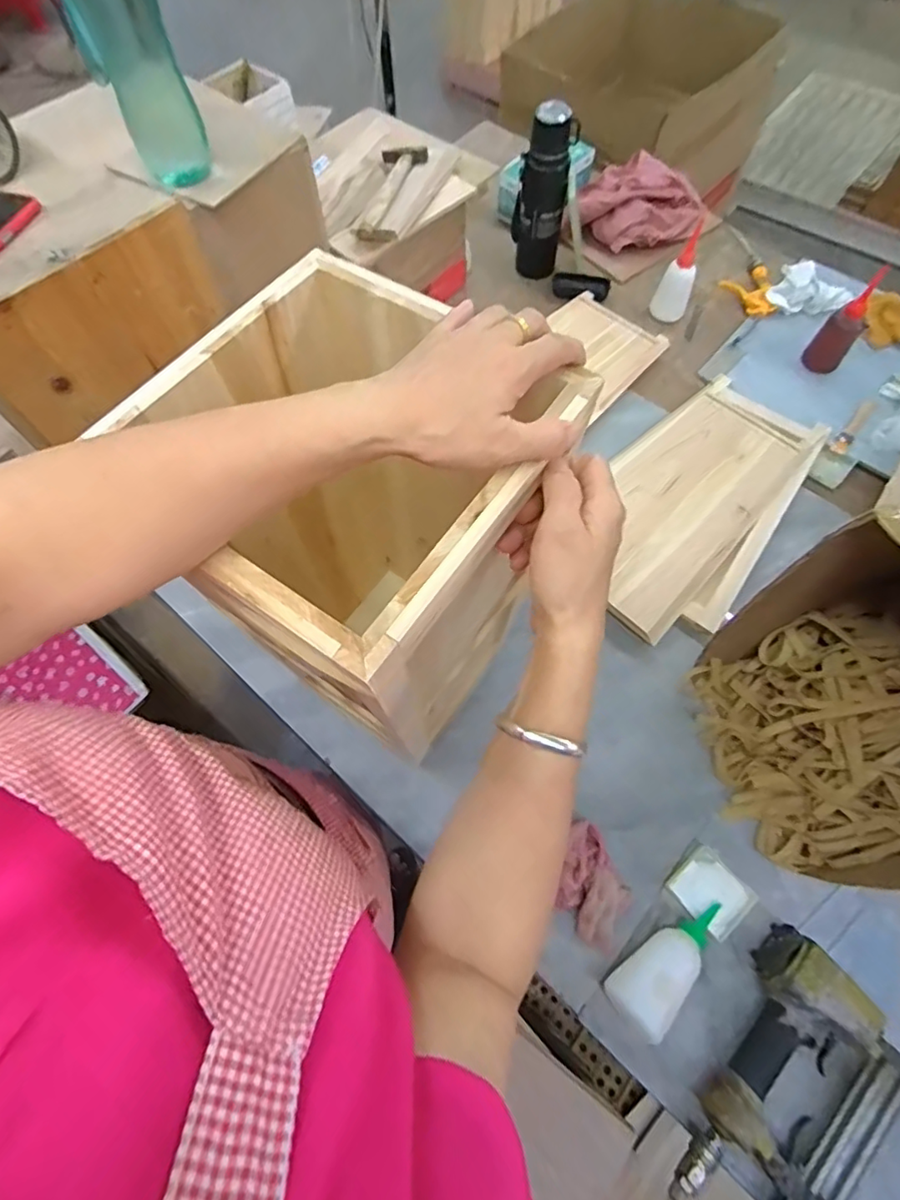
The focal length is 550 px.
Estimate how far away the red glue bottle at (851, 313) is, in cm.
92.9
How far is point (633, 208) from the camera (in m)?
1.070
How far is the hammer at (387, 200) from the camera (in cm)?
85.2
